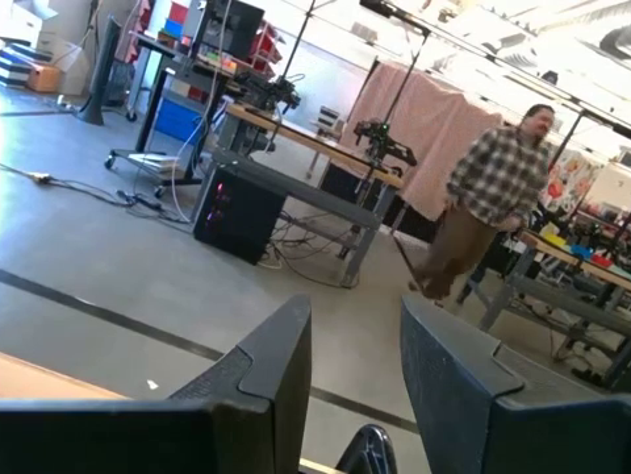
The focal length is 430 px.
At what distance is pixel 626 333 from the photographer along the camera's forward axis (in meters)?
3.140

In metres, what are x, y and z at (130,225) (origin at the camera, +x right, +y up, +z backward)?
(-1.149, 0.069, -2.651)

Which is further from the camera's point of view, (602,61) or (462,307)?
(602,61)

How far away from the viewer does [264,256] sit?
3.074 metres

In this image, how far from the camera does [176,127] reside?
4.388 metres

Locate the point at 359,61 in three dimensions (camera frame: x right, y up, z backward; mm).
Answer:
(472, 1889, -4587)

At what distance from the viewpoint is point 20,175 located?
2685 mm

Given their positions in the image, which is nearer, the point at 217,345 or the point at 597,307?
the point at 217,345

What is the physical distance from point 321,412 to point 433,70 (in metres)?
4.496

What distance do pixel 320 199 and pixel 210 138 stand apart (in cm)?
113.2

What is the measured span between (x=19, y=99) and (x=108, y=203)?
2.337 m

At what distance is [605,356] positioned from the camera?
3677 millimetres

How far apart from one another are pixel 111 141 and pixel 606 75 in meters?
5.503

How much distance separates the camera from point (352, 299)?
2.963m

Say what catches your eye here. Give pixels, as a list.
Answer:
- plaid shirt (494, 184)

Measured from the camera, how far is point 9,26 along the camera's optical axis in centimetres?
421.9

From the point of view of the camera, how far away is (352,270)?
3.117m

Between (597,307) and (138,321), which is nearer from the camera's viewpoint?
(138,321)
